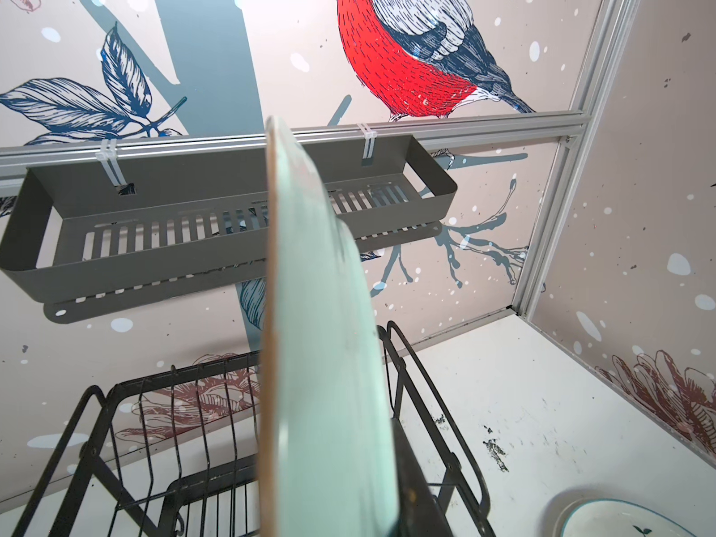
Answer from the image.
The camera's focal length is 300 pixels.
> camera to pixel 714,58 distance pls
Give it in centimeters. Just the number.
40.4
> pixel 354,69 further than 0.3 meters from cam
Yes.
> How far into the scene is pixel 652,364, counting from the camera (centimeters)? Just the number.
55.8
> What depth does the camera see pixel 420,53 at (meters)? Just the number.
0.422
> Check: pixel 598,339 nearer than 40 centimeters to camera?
No.
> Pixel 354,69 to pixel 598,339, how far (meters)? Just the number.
0.686
